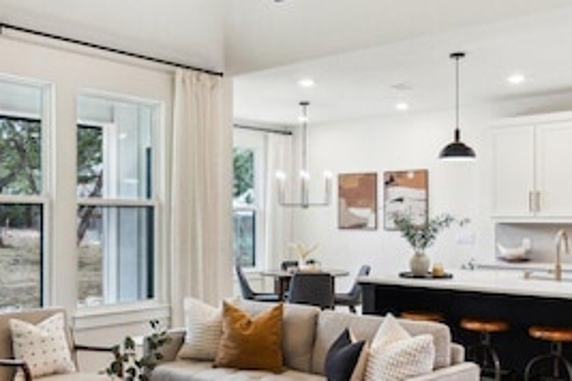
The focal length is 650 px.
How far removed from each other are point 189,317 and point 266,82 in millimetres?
3178

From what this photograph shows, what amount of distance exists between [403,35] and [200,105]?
1977 mm

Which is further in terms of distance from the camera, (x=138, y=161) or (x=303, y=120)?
(x=303, y=120)

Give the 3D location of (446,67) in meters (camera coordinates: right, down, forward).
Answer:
(1.52, -1.17, 6.46)

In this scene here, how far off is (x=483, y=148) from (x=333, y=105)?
1916 mm

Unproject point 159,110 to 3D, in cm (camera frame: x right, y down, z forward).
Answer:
(-118, -73, 597)

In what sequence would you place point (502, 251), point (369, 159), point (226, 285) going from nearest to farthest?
point (226, 285)
point (502, 251)
point (369, 159)

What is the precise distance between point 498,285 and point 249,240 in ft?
16.8

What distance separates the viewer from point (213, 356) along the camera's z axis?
4.46m

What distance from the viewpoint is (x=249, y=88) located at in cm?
730

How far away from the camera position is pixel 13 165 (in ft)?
16.1

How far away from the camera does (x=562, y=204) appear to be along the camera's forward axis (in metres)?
7.28

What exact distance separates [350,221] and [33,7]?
5668 millimetres

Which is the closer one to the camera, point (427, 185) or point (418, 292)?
point (418, 292)

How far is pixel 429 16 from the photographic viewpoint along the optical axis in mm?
5128

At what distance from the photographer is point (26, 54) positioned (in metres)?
4.90

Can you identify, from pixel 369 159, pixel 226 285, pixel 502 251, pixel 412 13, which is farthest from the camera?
pixel 369 159

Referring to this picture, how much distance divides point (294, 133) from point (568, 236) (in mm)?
4154

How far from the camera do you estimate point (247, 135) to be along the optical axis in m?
9.52

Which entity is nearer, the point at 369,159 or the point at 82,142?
the point at 82,142

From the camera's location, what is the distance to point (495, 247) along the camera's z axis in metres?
7.97

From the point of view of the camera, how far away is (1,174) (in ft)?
15.8

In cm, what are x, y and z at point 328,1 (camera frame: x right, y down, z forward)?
(34, -158, 560)
